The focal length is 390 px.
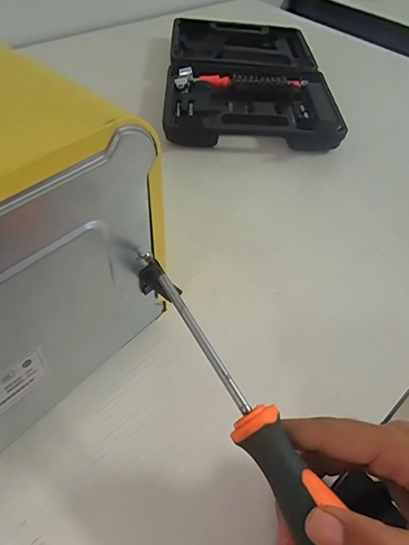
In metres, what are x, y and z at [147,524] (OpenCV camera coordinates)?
(-0.031, 0.139, 0.214)

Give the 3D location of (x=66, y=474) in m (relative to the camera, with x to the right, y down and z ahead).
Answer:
(-0.081, 0.118, 0.227)

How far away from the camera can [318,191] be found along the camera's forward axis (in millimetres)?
463

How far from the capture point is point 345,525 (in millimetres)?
147

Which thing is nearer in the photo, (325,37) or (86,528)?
(86,528)

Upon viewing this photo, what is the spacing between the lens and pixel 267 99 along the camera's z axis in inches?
19.95

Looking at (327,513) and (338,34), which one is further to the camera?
(338,34)

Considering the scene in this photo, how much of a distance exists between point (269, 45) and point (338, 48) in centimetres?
22.8

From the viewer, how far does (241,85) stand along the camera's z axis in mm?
510

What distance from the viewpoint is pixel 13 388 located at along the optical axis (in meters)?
0.19

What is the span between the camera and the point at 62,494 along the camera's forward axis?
0.22 metres

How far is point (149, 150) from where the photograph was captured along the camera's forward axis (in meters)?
0.17

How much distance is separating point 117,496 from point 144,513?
0.059ft

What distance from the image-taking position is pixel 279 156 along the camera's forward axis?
17.94 inches

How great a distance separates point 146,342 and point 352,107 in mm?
838

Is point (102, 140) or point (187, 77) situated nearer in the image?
point (102, 140)

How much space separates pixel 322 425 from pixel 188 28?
2.221 feet

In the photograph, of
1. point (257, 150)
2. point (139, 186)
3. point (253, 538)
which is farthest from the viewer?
point (257, 150)

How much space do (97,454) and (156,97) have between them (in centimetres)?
42.7

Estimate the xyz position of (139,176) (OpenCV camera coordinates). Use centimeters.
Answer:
(-3.0, -4.5, 18.1)

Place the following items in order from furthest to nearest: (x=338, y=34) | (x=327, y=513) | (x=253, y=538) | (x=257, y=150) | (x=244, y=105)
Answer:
(x=338, y=34), (x=244, y=105), (x=257, y=150), (x=253, y=538), (x=327, y=513)

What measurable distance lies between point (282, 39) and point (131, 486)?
0.70 metres

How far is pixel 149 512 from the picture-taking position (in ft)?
0.71
